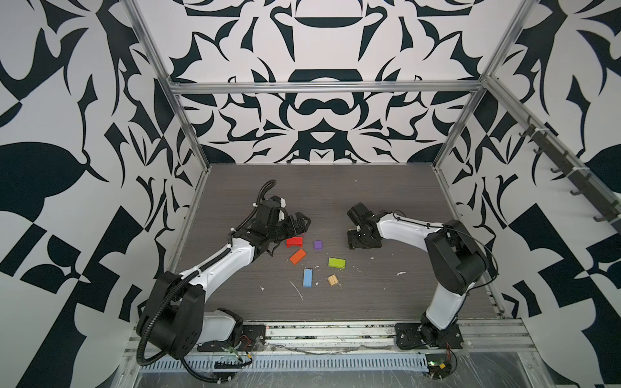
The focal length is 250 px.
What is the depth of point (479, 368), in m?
0.704
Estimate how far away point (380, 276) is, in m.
0.883
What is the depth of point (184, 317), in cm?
41.7
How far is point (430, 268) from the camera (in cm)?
53.3
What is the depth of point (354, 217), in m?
0.800
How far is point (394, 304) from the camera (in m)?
0.823
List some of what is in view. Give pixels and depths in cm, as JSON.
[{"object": "red rectangular block", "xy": [297, 241], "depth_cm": 93.7}, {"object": "white slotted cable duct", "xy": [396, 361], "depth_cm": 71.9}, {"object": "orange rectangular block", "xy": [300, 254], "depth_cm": 92.7}, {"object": "aluminium base rail", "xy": [302, 339], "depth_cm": 76.2}, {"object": "green circuit board", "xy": [440, 366], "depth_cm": 71.3}, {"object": "lime green block", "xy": [333, 262], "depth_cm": 90.1}]
